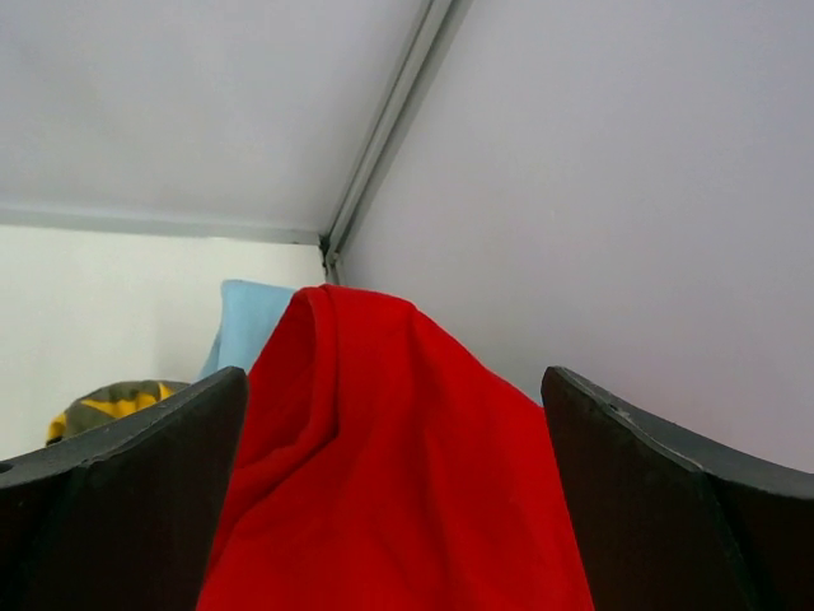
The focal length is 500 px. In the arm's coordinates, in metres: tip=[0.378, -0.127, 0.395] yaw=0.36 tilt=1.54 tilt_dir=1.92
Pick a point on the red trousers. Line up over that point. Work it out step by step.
Red trousers: at (383, 498)
Going straight down, the gripper lands at: (305, 490)
Error right in the image ≈ 0.039 m
Error up in the image ≈ 0.001 m
Image right, in the arm's axes = (cos(yaw), sin(yaw)) = (cos(0.36), sin(0.36)) = (0.936, 0.352)
Image up, in the arm's axes = (-sin(yaw), cos(yaw)) = (-0.352, 0.936)
Move = error right × image right + error up × image up = 0.039 × (0.936, 0.352) + 0.001 × (-0.352, 0.936) = (0.036, 0.015) m
Target = tip + move = (0.378, -0.127) + (0.036, 0.015) = (0.414, -0.112) m
Distance to move = √(0.036² + 0.015²) = 0.039 m
Already lined up (within 0.02 m)? 0.039 ≥ 0.02, so no
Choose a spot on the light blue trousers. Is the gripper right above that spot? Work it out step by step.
Light blue trousers: at (248, 320)
Going straight down, the gripper lands at: (305, 490)
Error right in the image ≈ -0.042 m
Error up in the image ≈ 0.113 m
Image right, in the arm's axes = (cos(yaw), sin(yaw)) = (cos(0.36), sin(0.36)) = (0.936, 0.352)
Image up, in the arm's axes = (-sin(yaw), cos(yaw)) = (-0.352, 0.936)
Move = error right × image right + error up × image up = -0.042 × (0.936, 0.352) + 0.113 × (-0.352, 0.936) = (-0.079, 0.091) m
Target = tip + move = (0.378, -0.127) + (-0.079, 0.091) = (0.299, -0.036) m
Distance to move = √((-0.079)² + 0.091²) = 0.121 m
Lined up (within 0.02 m)? 0.121 ≥ 0.02, so no
